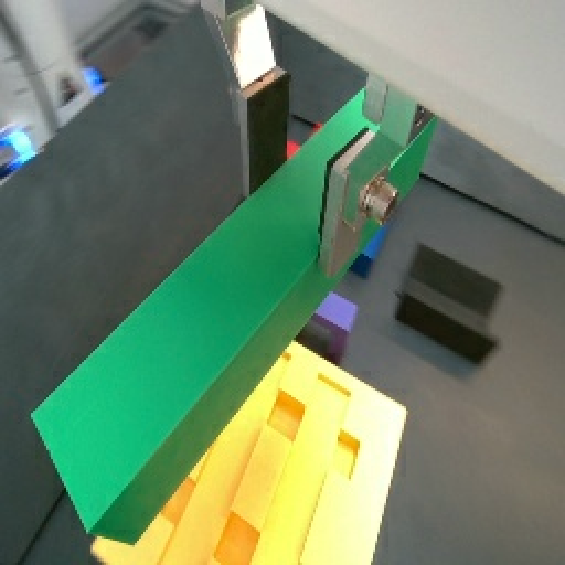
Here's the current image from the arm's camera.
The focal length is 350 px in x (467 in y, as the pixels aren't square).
[request] Checking: how far is the surface at (73, 144) from my camera right now?
A: 56.2 cm
B: 80.4 cm
C: 39.3 cm
[reply] C
[request] how far away is the surface at (431, 56) from the camera in this shot
A: 5.8 cm
B: 1.8 cm
C: 3.2 cm
[reply] A
[request] Give me the depth of the surface at (332, 332).
A: 26.3 cm
B: 41.1 cm
C: 10.7 cm
D: 16.8 cm
[reply] B
[request] Please estimate how far the surface at (73, 144) lies from the surface at (506, 290).
A: 41.9 cm
B: 59.6 cm
C: 29.5 cm
[reply] B
[request] The surface at (248, 157) and the surface at (354, 87): distance?
A: 53.4 cm
B: 87.6 cm
[reply] A
